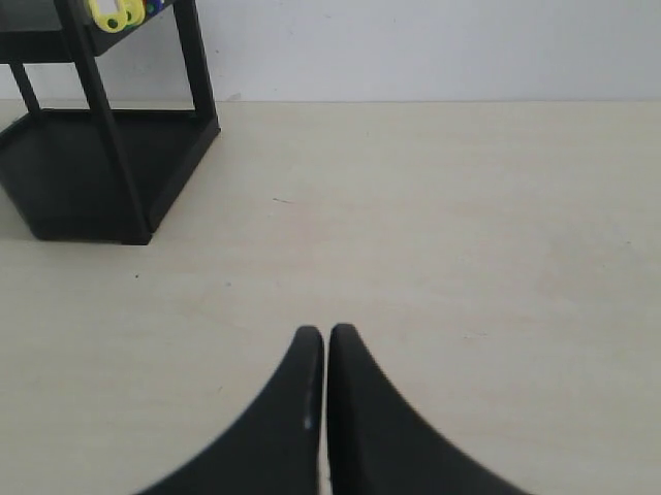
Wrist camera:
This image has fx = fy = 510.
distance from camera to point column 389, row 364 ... 0.320 metres
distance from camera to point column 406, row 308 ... 0.357 metres
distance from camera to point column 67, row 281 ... 0.406 metres
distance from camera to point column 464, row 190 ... 0.477 metres
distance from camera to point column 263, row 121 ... 0.636 metres
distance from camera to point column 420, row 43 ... 0.607 metres
